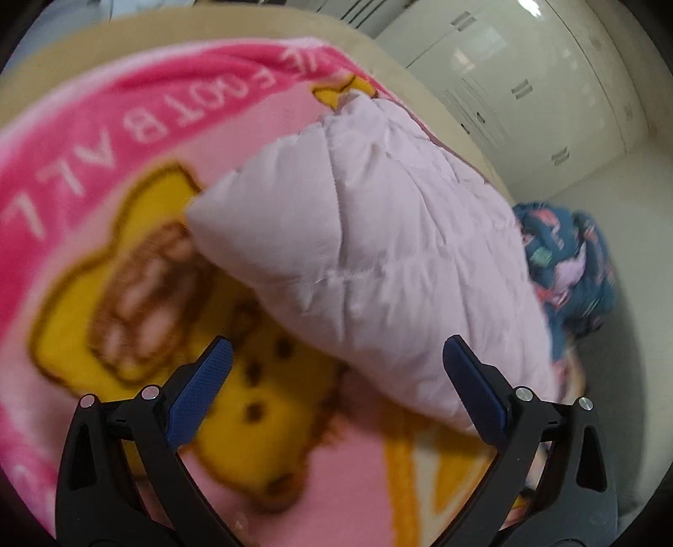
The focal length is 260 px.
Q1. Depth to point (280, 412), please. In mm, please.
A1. Roughly 134 mm.

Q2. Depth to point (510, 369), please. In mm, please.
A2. Roughly 156 mm.

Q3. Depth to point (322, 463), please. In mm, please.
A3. Roughly 133 mm.

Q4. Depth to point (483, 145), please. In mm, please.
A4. Roughly 2080 mm.

